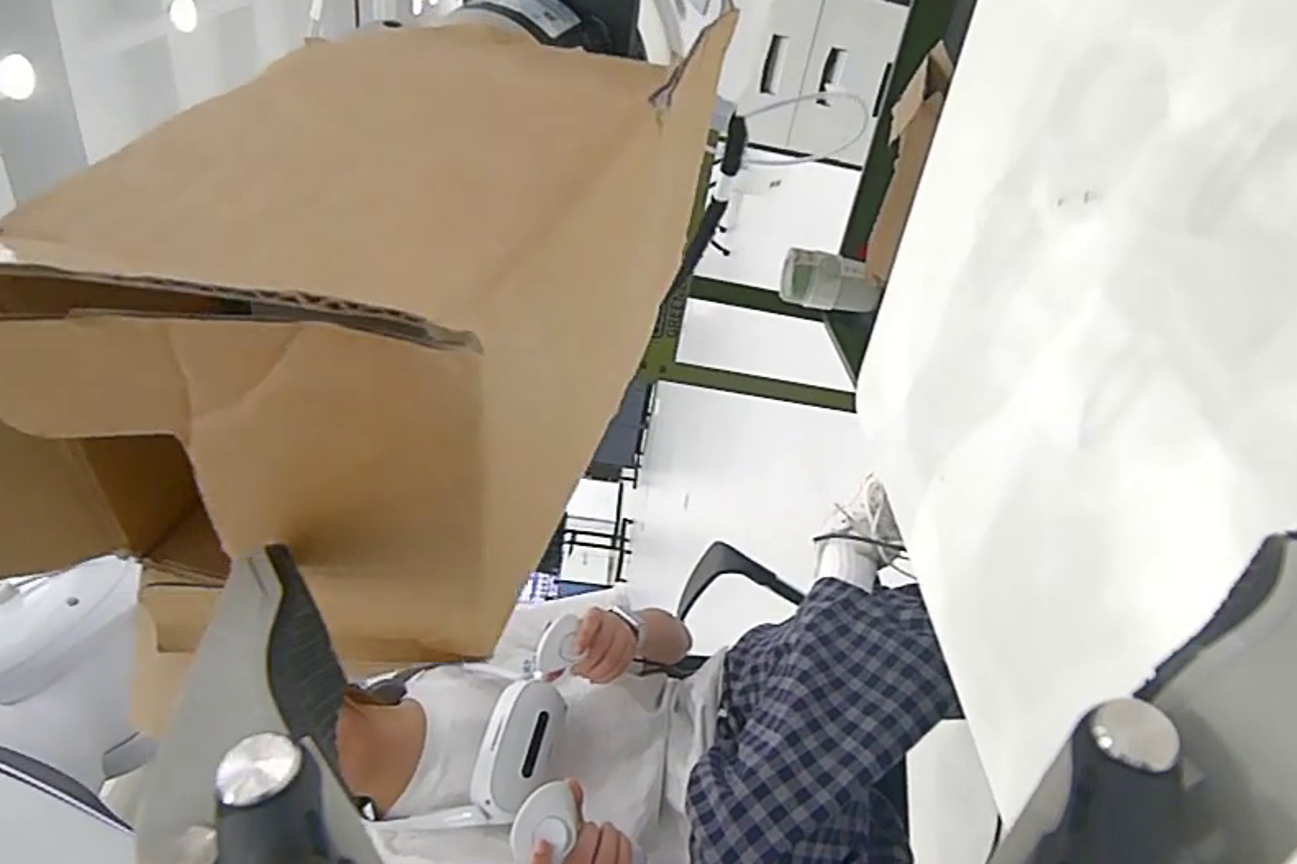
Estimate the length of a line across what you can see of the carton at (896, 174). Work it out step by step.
Real size: about 29.9 cm
Edge pixels: (868, 267), (937, 44)
Size in the image = sqrt((937 - 868)^2 + (267 - 44)^2) = 233 px
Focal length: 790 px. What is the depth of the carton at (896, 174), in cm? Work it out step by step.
Depth = focal length * real size / size in the image = 790 * 29.9 / 233 = 101.4 cm
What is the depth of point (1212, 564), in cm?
27.0
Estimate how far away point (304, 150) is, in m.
0.130
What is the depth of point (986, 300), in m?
0.460
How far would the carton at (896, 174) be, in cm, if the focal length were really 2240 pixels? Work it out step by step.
Depth = focal length * real size / size in the image = 2240 * 29.9 / 233 = 287.5 cm
